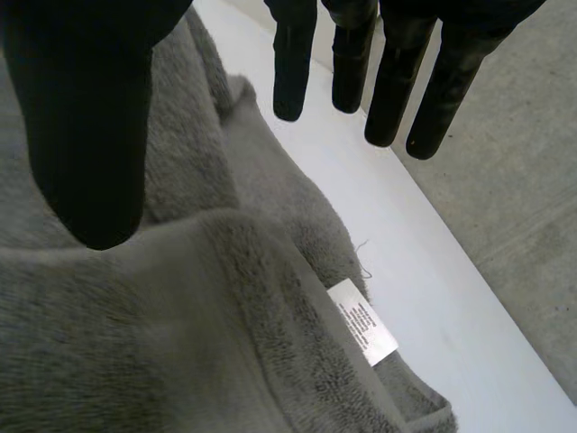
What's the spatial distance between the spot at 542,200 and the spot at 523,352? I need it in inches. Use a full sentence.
The segment joining the spot at 542,200 and the spot at 523,352 has a length of 8.6 in.
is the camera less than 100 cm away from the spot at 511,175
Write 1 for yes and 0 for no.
1
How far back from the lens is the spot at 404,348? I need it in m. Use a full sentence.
The z-distance from the camera to the spot at 404,348 is 0.277 m.
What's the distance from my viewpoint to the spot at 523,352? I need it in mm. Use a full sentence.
The distance from the camera to the spot at 523,352 is 450 mm.
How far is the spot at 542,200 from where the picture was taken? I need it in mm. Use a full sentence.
The spot at 542,200 appears at a camera distance of 514 mm.
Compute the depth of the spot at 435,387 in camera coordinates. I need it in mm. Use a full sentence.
The camera is separated from the spot at 435,387 by 271 mm.
